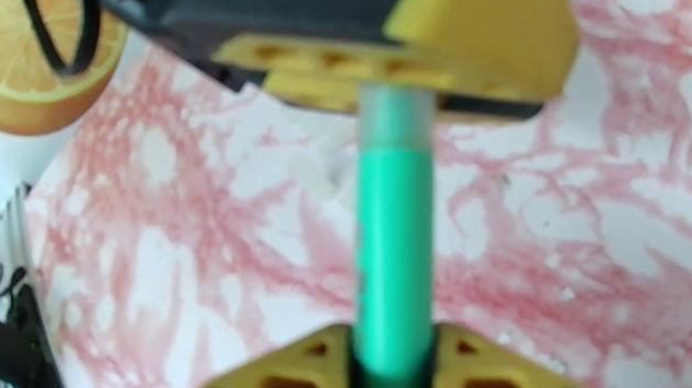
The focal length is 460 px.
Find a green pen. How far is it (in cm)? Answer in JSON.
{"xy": [392, 333], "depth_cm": 7.3}
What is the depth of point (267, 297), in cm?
25.2
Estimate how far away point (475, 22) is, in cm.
6.2
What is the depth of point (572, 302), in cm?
19.4
